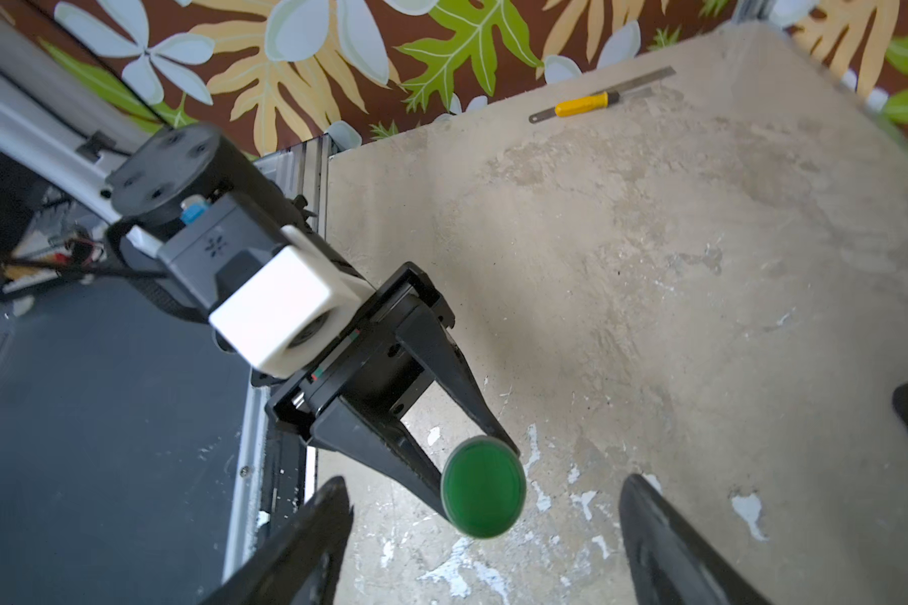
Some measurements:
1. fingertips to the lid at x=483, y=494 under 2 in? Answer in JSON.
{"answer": true}
